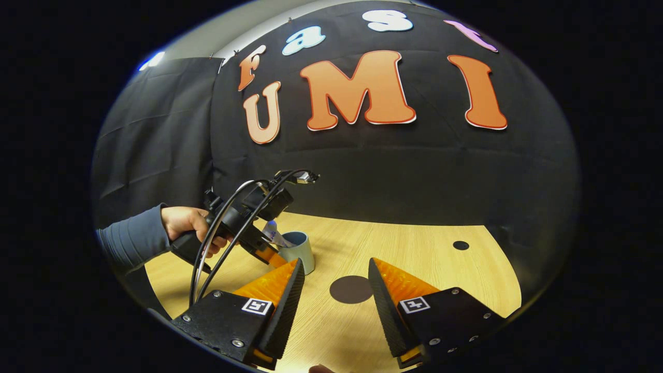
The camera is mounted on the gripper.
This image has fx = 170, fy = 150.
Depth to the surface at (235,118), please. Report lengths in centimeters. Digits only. 69.4
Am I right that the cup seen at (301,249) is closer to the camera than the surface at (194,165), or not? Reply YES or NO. YES
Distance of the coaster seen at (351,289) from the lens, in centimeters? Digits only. 27.7
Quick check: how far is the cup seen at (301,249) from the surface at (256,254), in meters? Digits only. 0.096
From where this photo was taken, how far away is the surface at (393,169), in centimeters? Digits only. 47.6
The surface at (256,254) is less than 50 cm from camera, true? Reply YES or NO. YES
